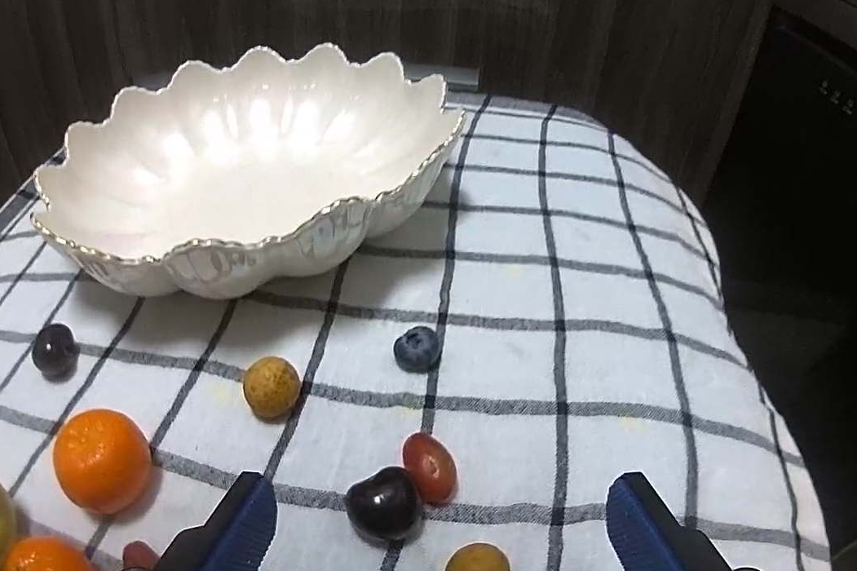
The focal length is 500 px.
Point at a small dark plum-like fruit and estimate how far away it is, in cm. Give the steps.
Location: (382, 506)
Edges: (353, 525), (419, 489)
Apparent span = √((419 - 353)² + (525 - 489)²) = 75 px
True span ≈ 2.7 cm
Distance = focal length × true span / apparent span = 500 × 2.7 / 75 = 18.0 cm
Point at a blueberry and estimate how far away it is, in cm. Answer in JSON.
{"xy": [56, 347], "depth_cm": 20.9}
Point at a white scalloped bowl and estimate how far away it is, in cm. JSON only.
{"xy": [219, 182], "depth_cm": 33.3}
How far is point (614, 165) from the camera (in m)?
0.379
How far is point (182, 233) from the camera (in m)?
0.291
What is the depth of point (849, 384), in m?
0.408
